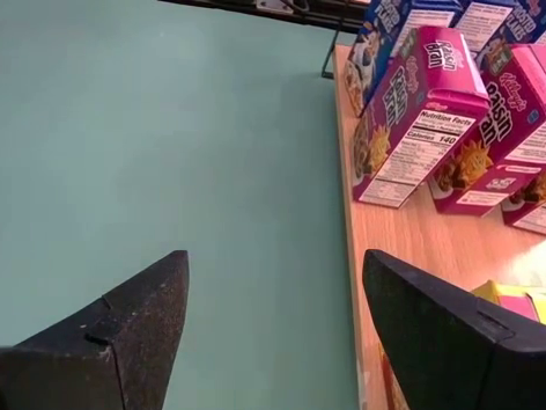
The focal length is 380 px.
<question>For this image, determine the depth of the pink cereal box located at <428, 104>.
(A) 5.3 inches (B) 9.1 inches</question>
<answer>(B) 9.1 inches</answer>
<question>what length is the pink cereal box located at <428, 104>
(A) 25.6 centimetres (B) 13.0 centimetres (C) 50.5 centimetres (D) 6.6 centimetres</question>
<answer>(B) 13.0 centimetres</answer>
